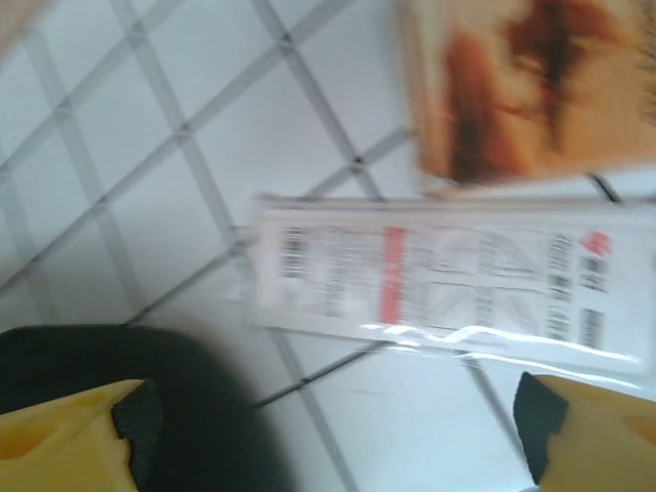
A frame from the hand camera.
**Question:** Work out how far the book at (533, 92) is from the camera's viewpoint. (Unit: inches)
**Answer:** 7.6in

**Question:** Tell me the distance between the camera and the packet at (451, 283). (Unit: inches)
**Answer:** 8.5in

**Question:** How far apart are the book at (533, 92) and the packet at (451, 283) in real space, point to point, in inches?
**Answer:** 4.0in

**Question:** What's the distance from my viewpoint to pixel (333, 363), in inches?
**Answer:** 9.8in

